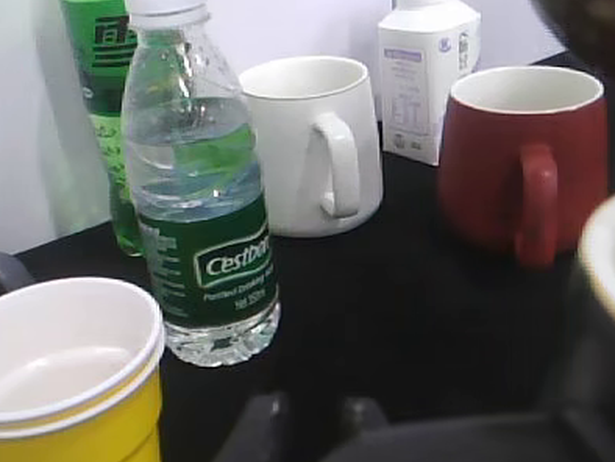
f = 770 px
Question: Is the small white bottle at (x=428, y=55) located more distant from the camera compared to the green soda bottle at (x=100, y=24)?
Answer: yes

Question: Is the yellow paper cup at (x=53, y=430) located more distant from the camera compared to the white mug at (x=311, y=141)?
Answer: no

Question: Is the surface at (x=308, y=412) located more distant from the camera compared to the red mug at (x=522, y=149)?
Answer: no

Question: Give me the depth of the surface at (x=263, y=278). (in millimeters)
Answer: 341 mm

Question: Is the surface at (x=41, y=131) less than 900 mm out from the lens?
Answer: yes

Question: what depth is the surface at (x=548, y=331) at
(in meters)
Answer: 0.349 m

